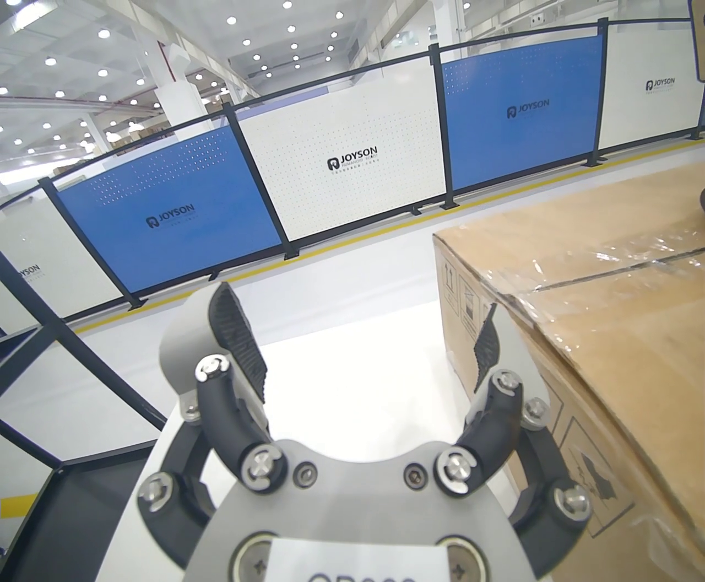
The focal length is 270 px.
does the camera sit more than 0.2 feet from the box located at x=595, y=270
Yes
What's the camera's distance to pixel x=243, y=151?
6.0 feet, roughly.
Taking pixel x=276, y=396 as the reference, how far behind it is pixel x=612, y=166 in depth?
by 5.8 feet
What is the depth value of pixel x=562, y=193?
The depth is 6.5 feet.
